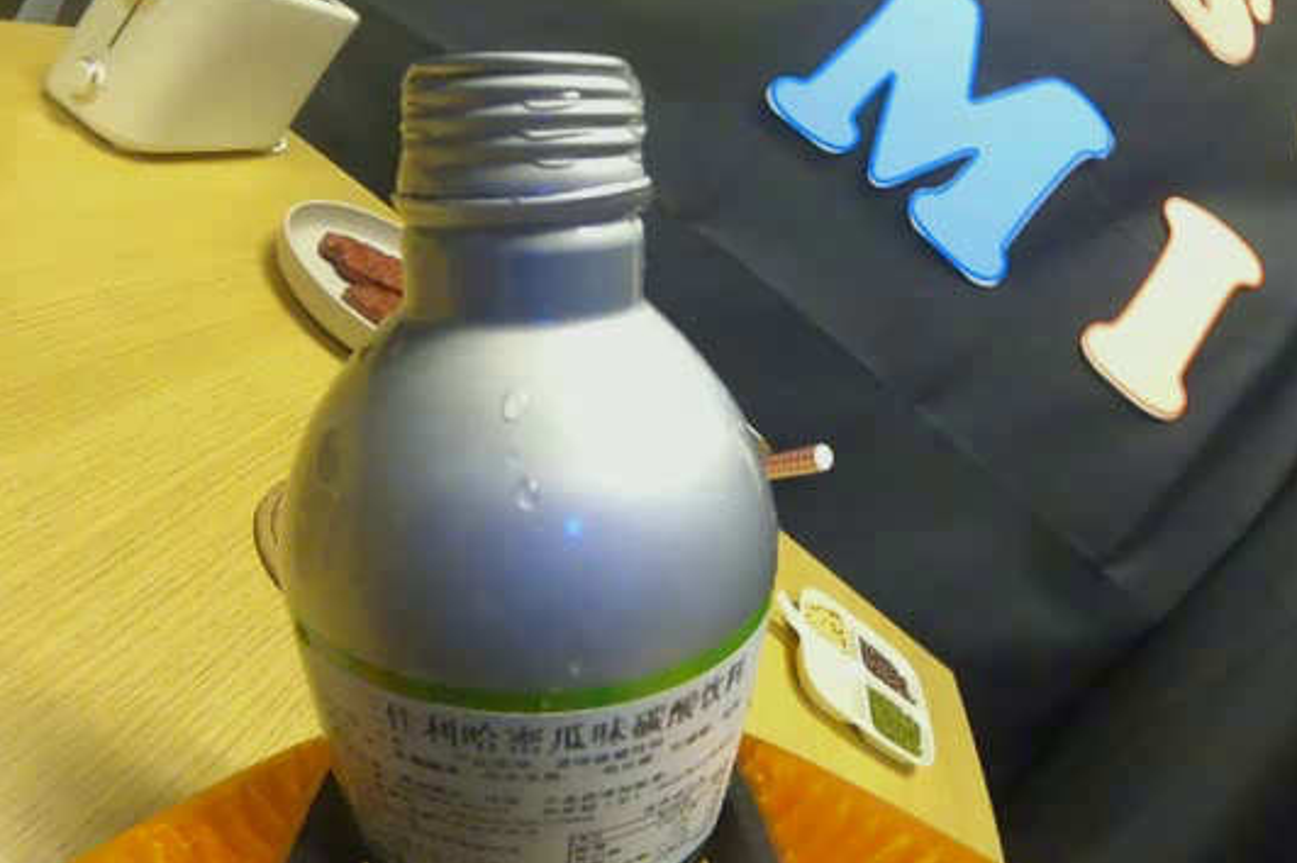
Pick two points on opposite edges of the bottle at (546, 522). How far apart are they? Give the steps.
Actual size ≈ 5.9 cm
Endpoints: (290, 606), (756, 454)
Size in the image = √((756 − 290)² + (606 − 454)²) = 490 px
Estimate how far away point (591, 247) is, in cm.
8.4
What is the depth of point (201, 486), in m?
0.323
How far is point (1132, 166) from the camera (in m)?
0.651
